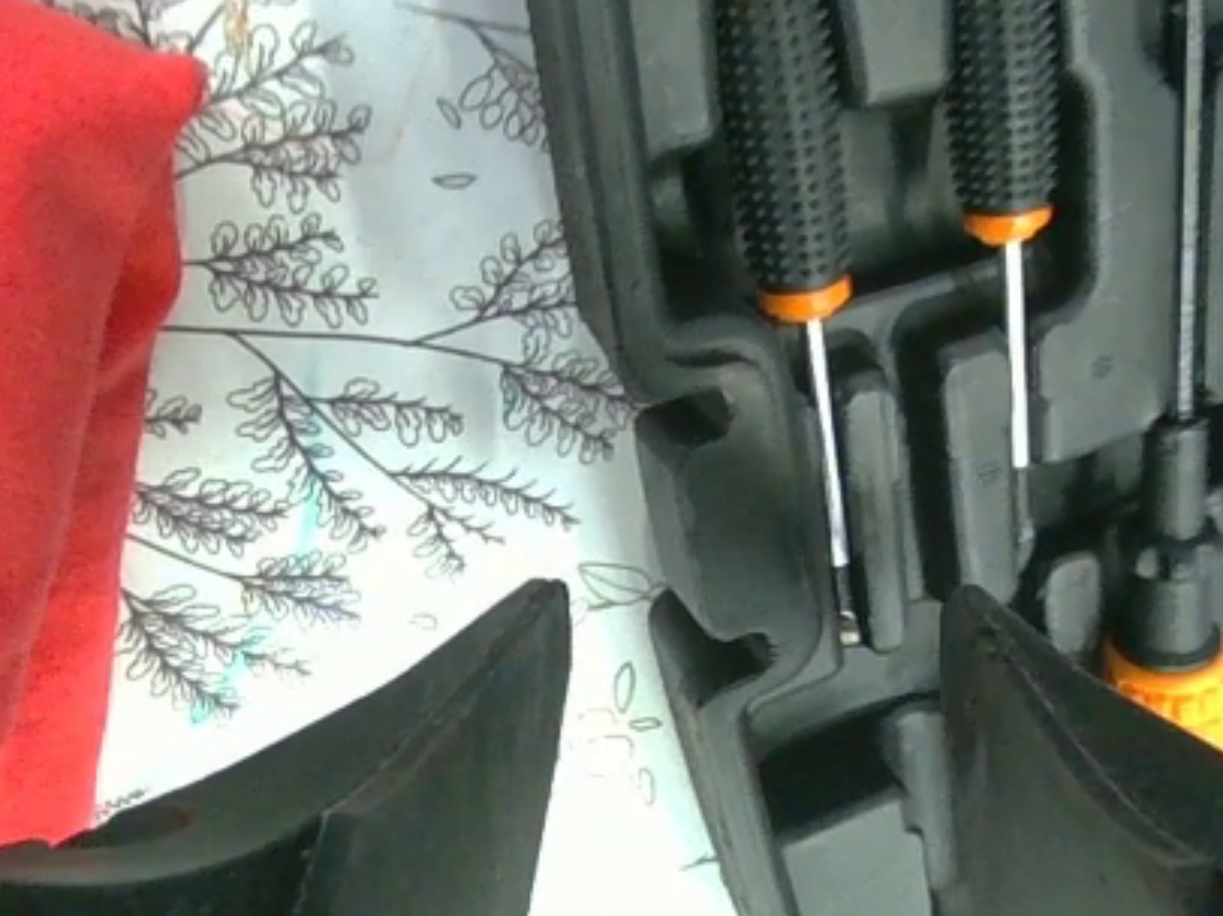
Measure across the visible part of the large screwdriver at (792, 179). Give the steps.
Real size ~ 1.3 cm
Opposite edges: (732, 185), (840, 175)
Apparent size = sqrt((840 - 732)**2 + (185 - 175)**2) = 108 px
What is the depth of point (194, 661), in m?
0.15
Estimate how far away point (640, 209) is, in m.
0.12
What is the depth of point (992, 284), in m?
0.15
